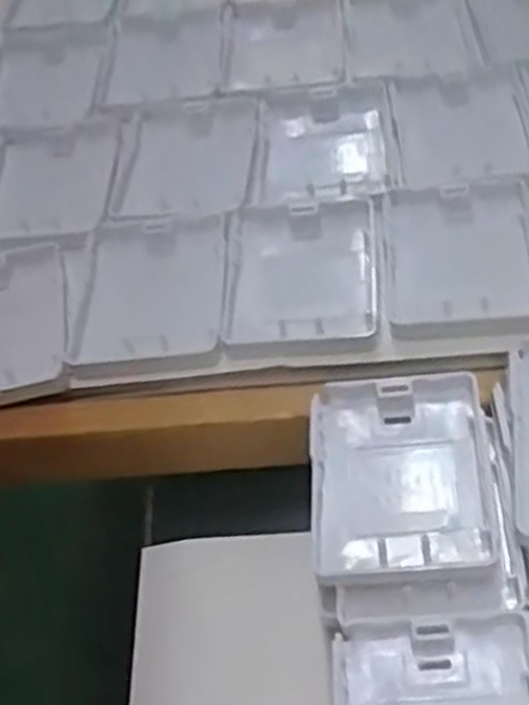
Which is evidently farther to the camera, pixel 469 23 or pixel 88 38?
pixel 88 38

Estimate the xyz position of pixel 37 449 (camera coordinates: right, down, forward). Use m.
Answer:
(-0.098, 0.043, 0.375)

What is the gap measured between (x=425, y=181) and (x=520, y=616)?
0.222m

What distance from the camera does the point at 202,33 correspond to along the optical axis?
1.799ft

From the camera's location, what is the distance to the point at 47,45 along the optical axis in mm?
563

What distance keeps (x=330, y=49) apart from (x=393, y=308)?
0.192 m

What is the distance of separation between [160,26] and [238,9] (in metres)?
0.047

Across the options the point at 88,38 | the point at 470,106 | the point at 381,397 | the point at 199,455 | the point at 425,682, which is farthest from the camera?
the point at 88,38

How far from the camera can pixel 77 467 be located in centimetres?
38.7

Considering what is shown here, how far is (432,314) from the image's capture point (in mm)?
357

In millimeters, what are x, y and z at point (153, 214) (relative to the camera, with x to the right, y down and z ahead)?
(-53, -64, 433)

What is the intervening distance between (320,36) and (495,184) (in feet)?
0.511

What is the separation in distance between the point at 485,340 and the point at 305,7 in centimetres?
27.4

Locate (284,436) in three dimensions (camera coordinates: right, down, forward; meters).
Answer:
(0.009, 0.037, 0.365)

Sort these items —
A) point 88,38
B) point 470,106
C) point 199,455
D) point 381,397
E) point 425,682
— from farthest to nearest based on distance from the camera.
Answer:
point 88,38, point 470,106, point 199,455, point 381,397, point 425,682

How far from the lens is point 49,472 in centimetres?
39.2

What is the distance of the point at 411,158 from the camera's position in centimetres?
42.4

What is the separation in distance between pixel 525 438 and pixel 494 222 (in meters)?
0.126

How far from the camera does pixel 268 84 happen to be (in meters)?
0.485

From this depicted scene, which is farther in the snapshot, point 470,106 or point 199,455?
point 470,106

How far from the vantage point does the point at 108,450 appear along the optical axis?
375mm

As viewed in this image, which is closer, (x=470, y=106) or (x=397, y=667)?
(x=397, y=667)

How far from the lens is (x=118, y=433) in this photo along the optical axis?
36.5 centimetres
